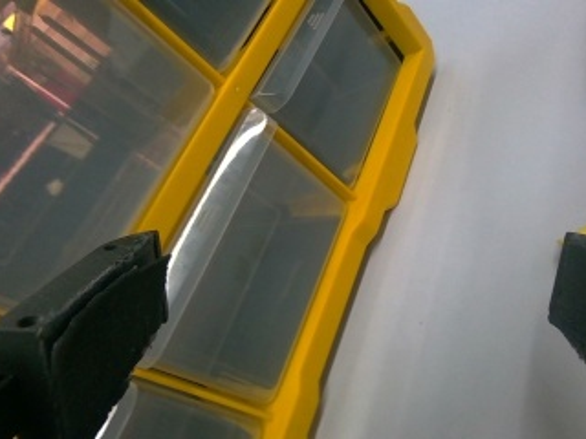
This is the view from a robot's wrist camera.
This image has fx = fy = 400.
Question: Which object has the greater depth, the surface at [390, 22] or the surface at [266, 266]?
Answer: Between the surface at [390, 22] and the surface at [266, 266], the object deeper in the scene is the surface at [390, 22].

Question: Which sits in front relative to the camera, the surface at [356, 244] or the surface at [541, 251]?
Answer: The surface at [356, 244] and the surface at [541, 251] differ in depth, and the closer of them is the surface at [541, 251].

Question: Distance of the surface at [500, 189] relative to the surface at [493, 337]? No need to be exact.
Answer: Measured point to point, the surface at [493, 337] and the surface at [500, 189] are 7 cm apart.

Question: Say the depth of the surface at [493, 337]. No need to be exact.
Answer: The surface at [493, 337] appears at a camera distance of 16 cm.

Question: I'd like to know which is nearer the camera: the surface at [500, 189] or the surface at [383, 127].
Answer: Between the surface at [500, 189] and the surface at [383, 127], the one that comes first in depth is the surface at [500, 189].

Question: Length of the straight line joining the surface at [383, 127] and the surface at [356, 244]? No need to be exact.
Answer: Straight-line distance, the surface at [383, 127] to the surface at [356, 244]: 8 cm.

